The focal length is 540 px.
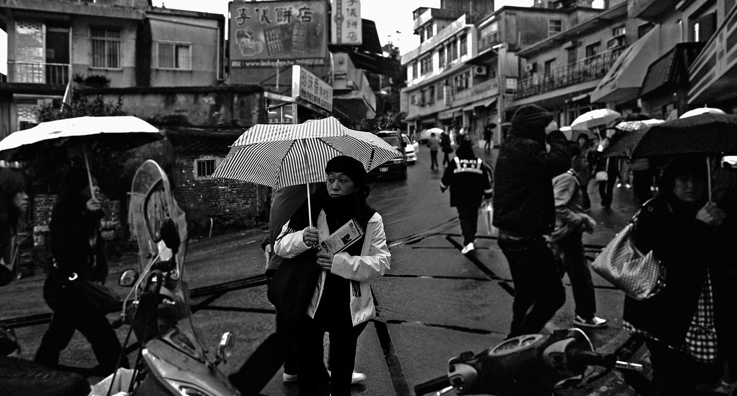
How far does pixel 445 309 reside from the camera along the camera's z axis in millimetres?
5176

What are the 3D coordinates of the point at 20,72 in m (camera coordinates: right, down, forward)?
(-12.26, -4.40, 19.19)

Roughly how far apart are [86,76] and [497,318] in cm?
1970

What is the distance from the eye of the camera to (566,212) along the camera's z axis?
16.5ft

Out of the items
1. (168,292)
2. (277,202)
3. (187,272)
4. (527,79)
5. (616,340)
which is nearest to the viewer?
(168,292)

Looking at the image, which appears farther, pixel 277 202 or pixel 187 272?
pixel 187 272

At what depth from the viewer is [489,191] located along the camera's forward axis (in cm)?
765

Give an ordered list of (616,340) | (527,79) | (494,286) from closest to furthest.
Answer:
(616,340) → (494,286) → (527,79)

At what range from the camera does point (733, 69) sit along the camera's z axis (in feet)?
33.6

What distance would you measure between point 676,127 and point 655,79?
1419 cm

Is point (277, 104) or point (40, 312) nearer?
point (277, 104)

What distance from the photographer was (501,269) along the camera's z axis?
688 cm

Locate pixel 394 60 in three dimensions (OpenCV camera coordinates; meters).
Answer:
(0.97, -5.20, 20.67)

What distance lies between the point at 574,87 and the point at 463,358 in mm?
27176

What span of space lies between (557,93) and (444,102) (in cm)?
1662

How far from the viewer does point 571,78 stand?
2806 centimetres

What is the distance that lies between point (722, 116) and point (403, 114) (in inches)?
98.1

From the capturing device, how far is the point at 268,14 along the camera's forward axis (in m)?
18.7

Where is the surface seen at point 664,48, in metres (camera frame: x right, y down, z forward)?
(9.23, -4.66, 17.02)

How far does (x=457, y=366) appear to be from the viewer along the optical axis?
3.02 m

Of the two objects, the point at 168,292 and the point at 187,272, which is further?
the point at 187,272

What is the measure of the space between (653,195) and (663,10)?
9.43 m

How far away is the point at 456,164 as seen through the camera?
7750 millimetres
